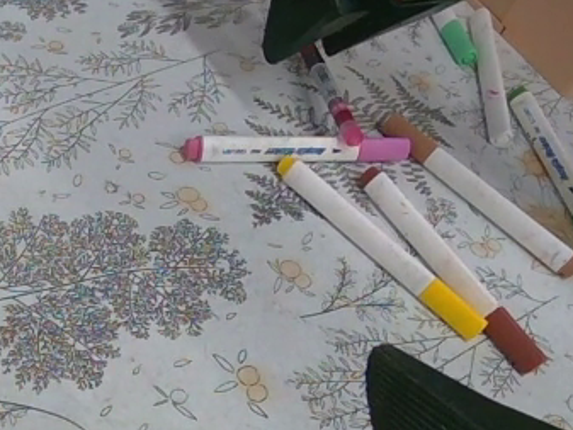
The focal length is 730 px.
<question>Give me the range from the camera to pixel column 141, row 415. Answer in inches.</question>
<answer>10.7</answer>
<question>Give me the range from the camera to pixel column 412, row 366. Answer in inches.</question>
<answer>5.1</answer>
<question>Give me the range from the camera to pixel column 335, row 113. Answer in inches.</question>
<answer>15.4</answer>
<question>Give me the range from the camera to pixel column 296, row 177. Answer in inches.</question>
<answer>14.5</answer>
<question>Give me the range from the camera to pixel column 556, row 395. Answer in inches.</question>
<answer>13.6</answer>
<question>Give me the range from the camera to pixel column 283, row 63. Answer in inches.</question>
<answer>17.1</answer>
